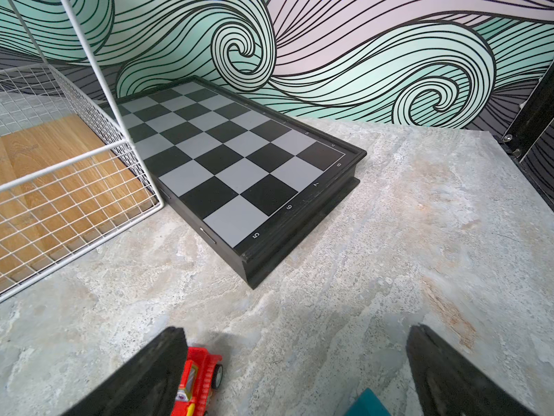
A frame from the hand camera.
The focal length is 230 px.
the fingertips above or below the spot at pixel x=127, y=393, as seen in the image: above
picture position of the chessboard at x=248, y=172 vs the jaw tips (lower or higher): higher
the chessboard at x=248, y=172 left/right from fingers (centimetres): 4.6 left
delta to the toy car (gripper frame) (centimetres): 5.5 left; 6.5 down; 2.6 forward
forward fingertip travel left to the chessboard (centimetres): 17.9
